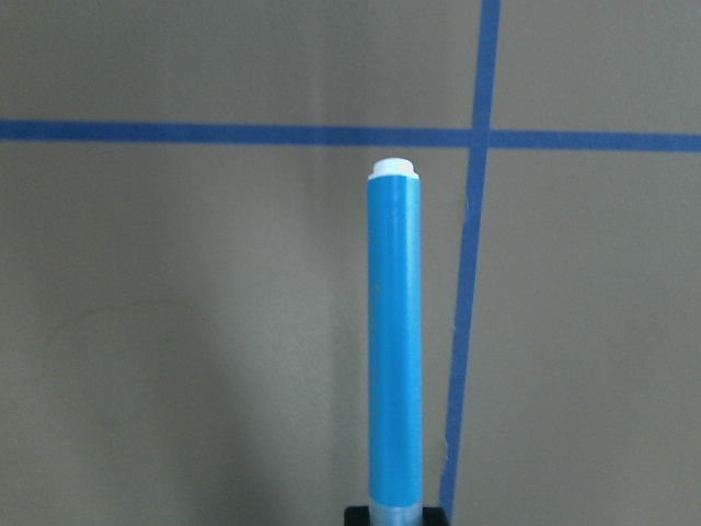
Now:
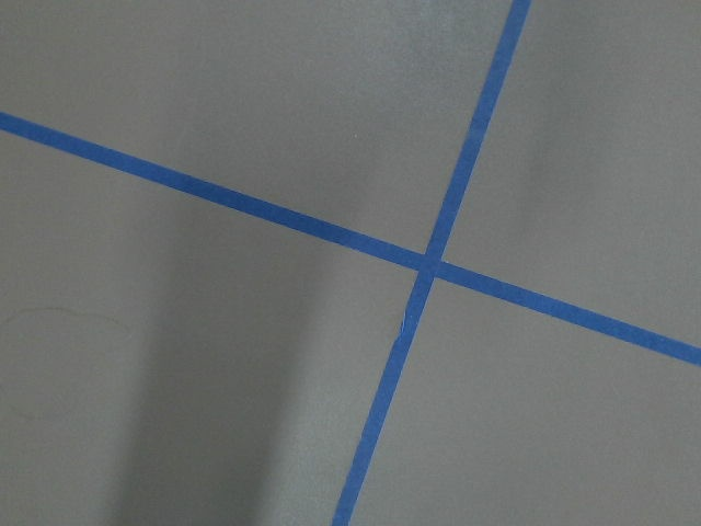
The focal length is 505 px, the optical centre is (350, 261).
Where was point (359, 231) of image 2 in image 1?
[398, 125]
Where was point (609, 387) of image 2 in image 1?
[678, 203]
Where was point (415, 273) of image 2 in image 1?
[468, 151]
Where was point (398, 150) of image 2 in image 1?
[414, 20]
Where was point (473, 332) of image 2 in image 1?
[539, 192]
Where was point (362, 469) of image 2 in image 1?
[465, 358]
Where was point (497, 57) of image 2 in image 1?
out of view
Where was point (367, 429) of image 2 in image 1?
[460, 320]
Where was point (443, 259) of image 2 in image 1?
[491, 126]
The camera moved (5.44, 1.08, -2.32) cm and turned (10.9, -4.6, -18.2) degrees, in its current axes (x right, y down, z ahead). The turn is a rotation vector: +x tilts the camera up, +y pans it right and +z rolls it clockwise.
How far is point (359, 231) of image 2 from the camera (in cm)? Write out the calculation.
Same point in image 1: (398, 125)
Lens distortion: small
With the camera's turn undone = (398, 125) rotated by (-10.9, 4.6, 18.2) degrees = (461, 249)
Disparity in x = 461 − 359 = 102 px
Pixels from centre = 461 − 350 = 111 px
Depth = (focal length × move right − pixels from centre × move ahead) ÷ disparity = (505 × 5.44 − 111 × (-2.32)) ÷ 102 = (2747.2 − (-257.52)) ÷ 102 = 3004.72 ÷ 102 = 29.5 cm
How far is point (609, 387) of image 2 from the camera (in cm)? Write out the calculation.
Same point in image 1: (678, 203)
Lens distortion: small
With the camera's turn undone = (678, 203) rotated by (-10.9, 4.6, 18.2) degrees = (731, 418)
Disparity in x = 731 − 609 = 122 px
Pixels from centre = 731 − 350 = 381 px
Depth = (focal length × move right − pixels from centre × move ahead) ÷ disparity = (505 × 5.44 − 381 × (-2.32)) ÷ 122 = (2747.2 − (-883.92)) ÷ 122 = 3631.12 ÷ 122 = 29.8 cm
